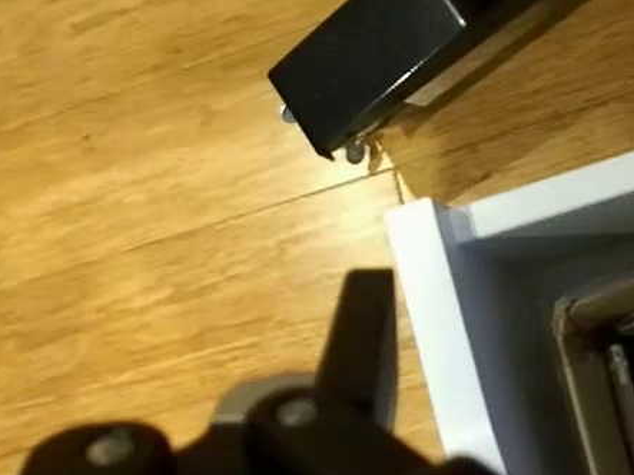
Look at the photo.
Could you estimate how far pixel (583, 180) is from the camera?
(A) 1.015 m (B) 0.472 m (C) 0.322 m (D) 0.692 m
C
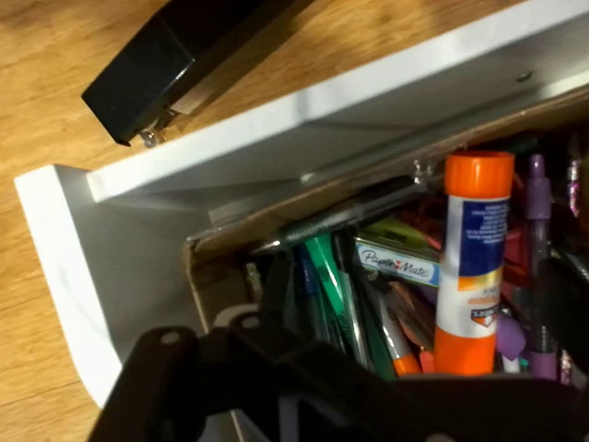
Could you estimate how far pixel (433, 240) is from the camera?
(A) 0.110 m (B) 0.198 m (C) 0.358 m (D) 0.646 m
B
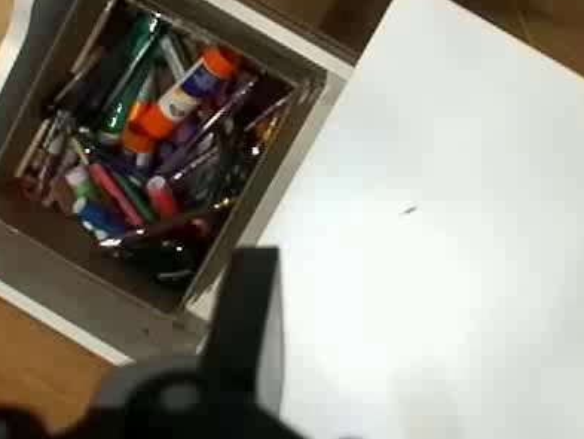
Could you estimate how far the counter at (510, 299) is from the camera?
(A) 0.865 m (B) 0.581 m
B
